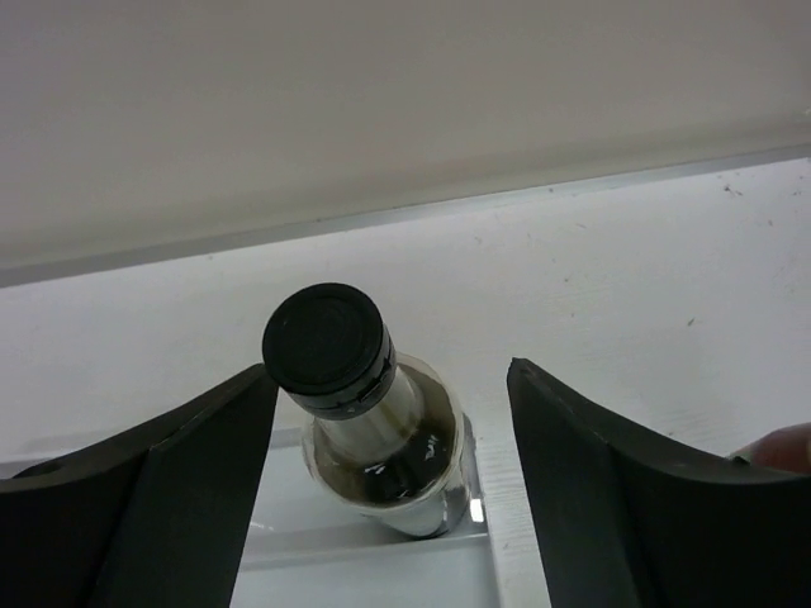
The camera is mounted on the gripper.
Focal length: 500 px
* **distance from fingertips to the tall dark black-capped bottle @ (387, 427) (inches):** 0.8
